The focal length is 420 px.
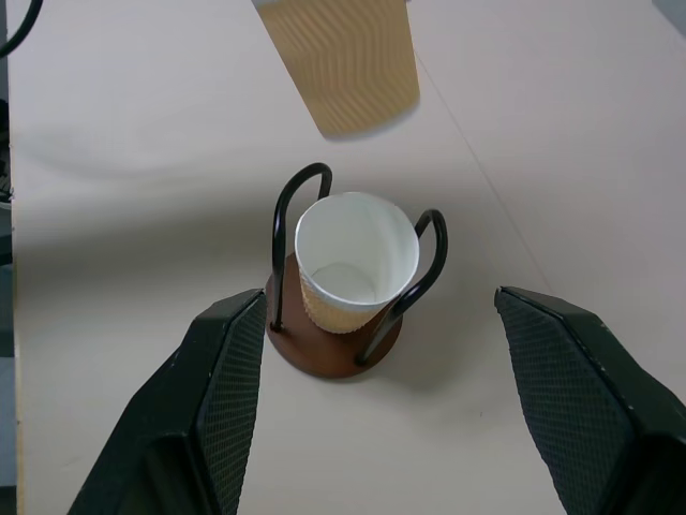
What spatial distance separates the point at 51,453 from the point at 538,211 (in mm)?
418

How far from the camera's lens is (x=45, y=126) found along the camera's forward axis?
0.35 metres

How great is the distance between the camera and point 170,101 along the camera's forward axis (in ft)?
1.26

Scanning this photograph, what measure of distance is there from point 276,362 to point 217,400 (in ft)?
0.78

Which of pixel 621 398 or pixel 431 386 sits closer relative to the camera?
pixel 621 398

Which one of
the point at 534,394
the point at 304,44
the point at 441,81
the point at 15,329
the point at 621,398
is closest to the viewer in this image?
the point at 621,398

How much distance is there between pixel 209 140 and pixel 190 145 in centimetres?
1.7

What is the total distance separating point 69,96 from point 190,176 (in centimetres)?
13.9

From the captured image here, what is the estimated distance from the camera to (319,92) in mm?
173

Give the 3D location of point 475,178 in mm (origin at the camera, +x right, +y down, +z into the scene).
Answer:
(128, -74, 395)

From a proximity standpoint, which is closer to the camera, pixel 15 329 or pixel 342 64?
pixel 342 64

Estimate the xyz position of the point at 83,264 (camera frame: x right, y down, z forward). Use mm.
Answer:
(-187, 5, 308)

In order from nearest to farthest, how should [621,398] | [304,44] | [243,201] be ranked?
[621,398] → [304,44] → [243,201]

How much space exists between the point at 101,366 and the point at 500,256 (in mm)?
317

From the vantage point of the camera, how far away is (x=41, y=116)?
0.35 meters

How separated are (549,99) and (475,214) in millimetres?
185

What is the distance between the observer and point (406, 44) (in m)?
0.17

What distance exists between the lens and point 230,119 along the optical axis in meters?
0.38

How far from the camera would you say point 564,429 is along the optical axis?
2.93 inches

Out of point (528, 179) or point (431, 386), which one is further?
point (528, 179)

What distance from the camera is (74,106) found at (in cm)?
36.7

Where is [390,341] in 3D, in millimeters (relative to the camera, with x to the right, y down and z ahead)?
(38, 61, 309)

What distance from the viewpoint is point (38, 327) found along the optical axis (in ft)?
0.93
